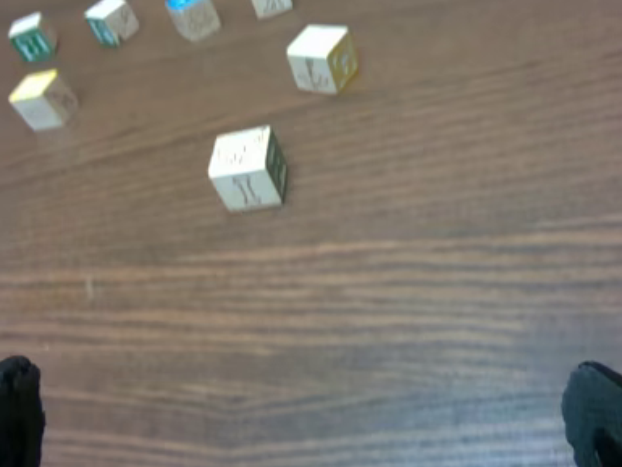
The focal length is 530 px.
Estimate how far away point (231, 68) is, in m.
0.390
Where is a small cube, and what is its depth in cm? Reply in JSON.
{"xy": [246, 165], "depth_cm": 25.7}
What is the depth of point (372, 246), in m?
0.241
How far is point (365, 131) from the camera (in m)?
0.298
